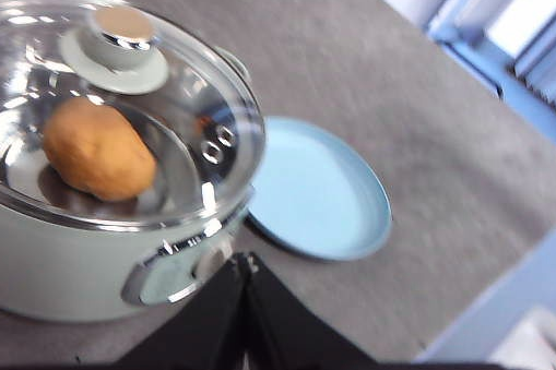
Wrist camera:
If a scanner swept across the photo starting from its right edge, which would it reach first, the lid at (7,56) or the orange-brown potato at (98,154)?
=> The orange-brown potato.
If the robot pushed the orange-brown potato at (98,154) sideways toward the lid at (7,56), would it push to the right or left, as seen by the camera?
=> Left.
